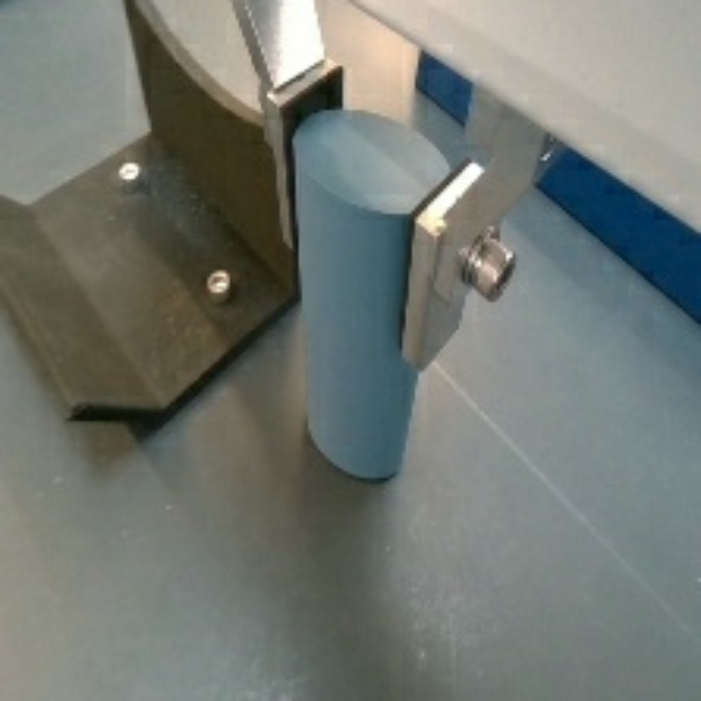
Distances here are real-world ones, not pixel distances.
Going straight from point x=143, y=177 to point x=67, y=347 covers 0.10 meters.
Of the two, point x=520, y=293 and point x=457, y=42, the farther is point x=520, y=293.
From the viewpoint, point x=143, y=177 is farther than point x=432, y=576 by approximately 0.07 meters.
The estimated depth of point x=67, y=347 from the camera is 0.18 meters.
